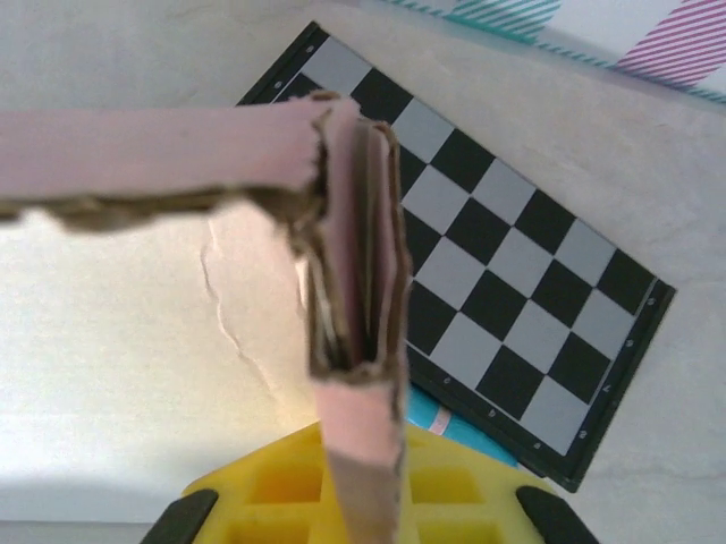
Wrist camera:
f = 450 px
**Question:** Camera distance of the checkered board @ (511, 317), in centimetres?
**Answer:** Roughly 32.5 centimetres from the viewpoint.

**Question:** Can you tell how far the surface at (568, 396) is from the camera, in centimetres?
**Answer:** I'd say 32.2 centimetres.

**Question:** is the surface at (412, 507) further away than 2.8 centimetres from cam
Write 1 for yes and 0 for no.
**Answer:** 1

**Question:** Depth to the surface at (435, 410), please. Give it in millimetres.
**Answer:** Looks like 309 millimetres.

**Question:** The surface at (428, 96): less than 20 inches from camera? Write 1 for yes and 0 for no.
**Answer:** 1

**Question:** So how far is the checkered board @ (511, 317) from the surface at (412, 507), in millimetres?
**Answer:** ~286 millimetres

